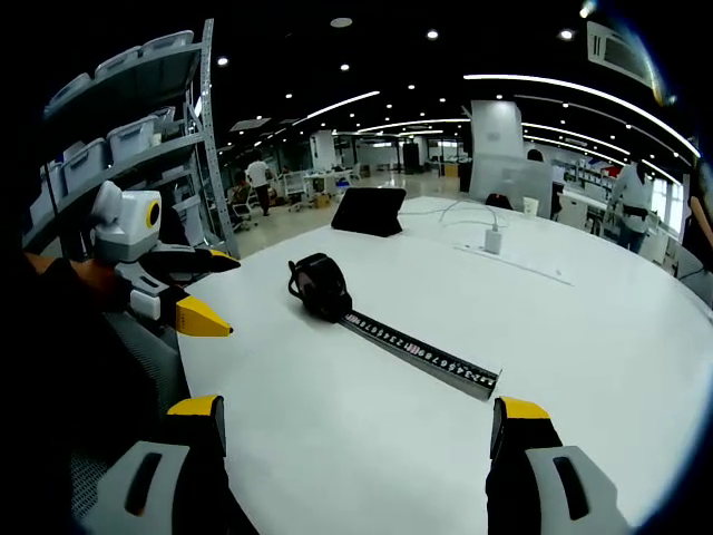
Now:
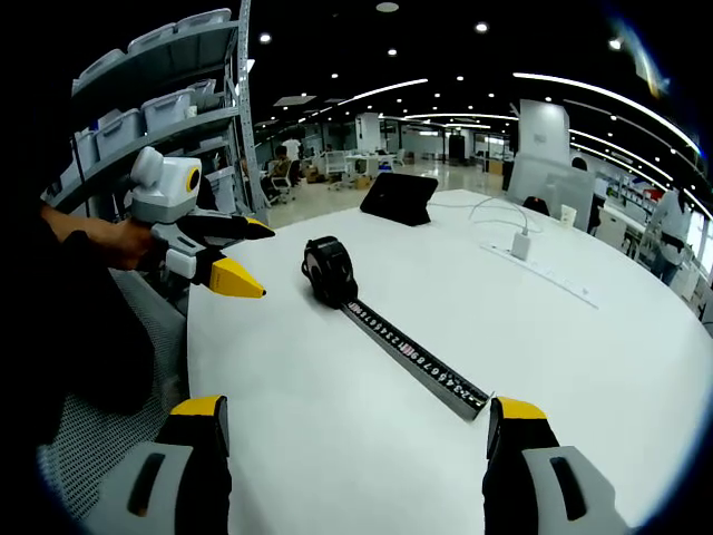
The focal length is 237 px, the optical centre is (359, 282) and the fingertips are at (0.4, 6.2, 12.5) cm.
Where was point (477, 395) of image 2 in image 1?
[487, 375]
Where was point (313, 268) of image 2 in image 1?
[306, 286]
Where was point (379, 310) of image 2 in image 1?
[376, 317]
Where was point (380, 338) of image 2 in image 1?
[384, 343]
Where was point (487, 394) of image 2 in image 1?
[495, 373]
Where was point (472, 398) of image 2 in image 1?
[484, 379]
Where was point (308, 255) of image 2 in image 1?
[299, 275]
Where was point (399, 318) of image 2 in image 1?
[398, 322]
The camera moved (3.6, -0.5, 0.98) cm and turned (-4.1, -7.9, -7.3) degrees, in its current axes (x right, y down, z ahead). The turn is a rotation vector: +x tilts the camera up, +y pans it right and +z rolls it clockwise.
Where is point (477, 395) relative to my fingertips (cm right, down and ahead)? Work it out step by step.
Same point in image 1: (487, 375)
Lens distortion: significant, but it mostly cancels in the depth
With the camera's turn undone = (487, 375) rotated by (4.1, 7.9, 7.3) degrees = (515, 381)
Shift in x = 515 − 477 = 38 px
Pixels from centre = 515 − 359 = 156 px
Depth = (focal length × move right − pixels from centre × move ahead) ÷ shift = (237 × 3.6 − 156 × 0.98) ÷ 38 = (853.2 − 152.88) ÷ 38 = 700.32 ÷ 38 = 18.4 cm
Right of the camera ≈ 11.1 cm
Down from the camera ≈ 10.6 cm
Offset = (right, down, depth) − fingertips = (11.1, 10.6, 18.4) − (0.4, 6.2, 12.5) = (10.7, 4.4, 5.9) cm
Between the fingers? no
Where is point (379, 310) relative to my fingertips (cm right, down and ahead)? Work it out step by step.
Same point in image 1: (376, 317)
Lens distortion: small
With the camera's turn undone = (376, 317) rotated by (4.1, 7.9, 7.3) degrees = (405, 304)
Shift in x = 405 − 379 = 26 px
Pixels from centre = 405 − 359 = 46 px
Depth = (focal length × move right − pixels from centre × move ahead) ÷ shift = (237 × 3.6 − 46 × 0.98) ÷ 26 = (853.2 − 45.08) ÷ 26 = 808.12 ÷ 26 = 31.1 cm
Right of the camera = (x − centre x) × depth ÷ focal length = (379 − 359) × 31.1 ÷ 237 = 2.6 cm
Down from the camera = (y − centre y) × depth ÷ focal length = (310 − 282) × 31.1 ÷ 237 = 3.7 cm
Offset = (right, down, depth) − fingertips = (2.6, 3.7, 31.1) − (0.4, 6.2, 12.5) = (2.2, -2.5, 18.6) cm
Between the fingers? no
